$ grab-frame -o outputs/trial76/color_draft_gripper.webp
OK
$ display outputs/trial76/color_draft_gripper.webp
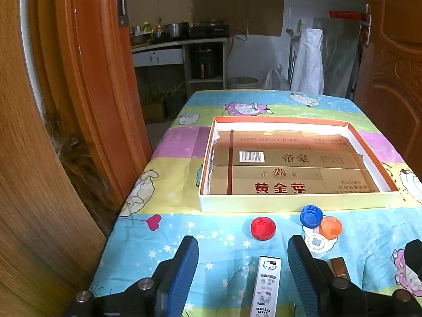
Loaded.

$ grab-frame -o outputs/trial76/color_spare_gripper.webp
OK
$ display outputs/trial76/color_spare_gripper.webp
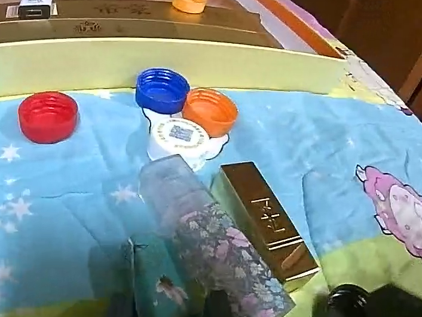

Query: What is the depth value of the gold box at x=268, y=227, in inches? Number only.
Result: 5.6
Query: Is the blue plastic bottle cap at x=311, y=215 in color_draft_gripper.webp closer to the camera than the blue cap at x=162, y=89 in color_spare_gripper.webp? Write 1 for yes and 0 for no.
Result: 0
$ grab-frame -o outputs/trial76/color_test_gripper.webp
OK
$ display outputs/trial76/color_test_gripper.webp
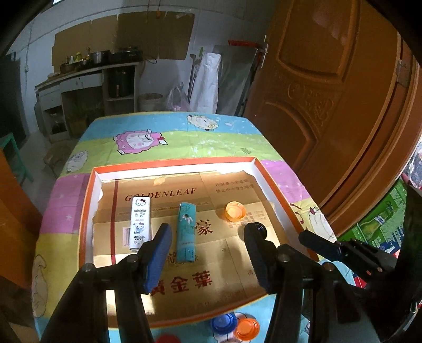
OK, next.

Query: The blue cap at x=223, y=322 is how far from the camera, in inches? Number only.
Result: 4.9
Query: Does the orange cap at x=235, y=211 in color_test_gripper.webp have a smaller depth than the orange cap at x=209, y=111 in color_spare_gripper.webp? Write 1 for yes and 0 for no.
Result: 0
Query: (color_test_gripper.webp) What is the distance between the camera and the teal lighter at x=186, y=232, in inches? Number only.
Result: 7.5
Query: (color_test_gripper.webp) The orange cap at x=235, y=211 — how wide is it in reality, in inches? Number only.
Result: 1.2
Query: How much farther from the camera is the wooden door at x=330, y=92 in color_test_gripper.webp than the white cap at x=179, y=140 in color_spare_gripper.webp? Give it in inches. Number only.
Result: 9.2
